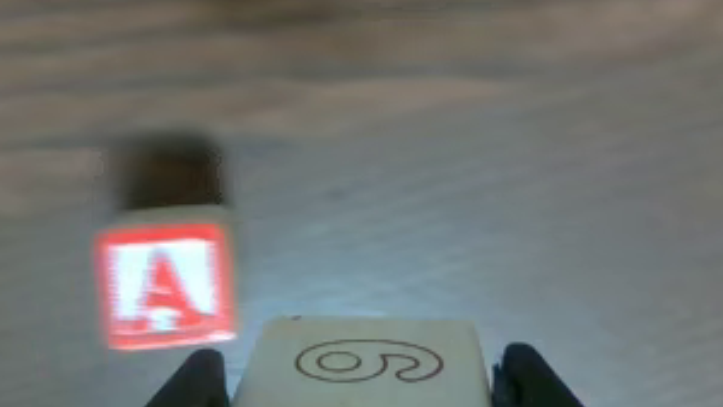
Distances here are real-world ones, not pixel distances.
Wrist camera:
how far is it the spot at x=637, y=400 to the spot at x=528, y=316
0.042 m

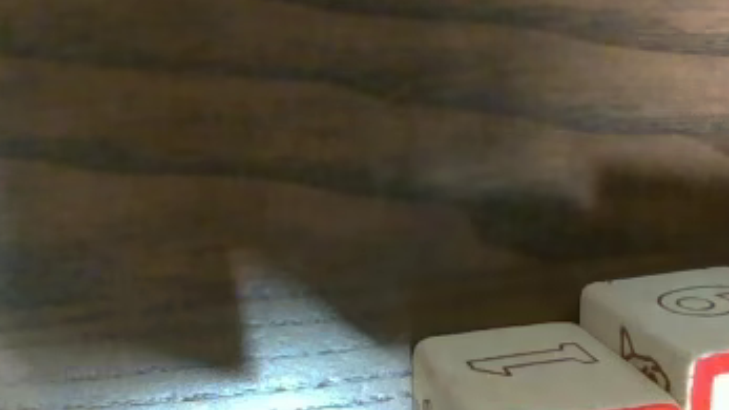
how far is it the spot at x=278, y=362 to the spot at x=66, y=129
0.048 m

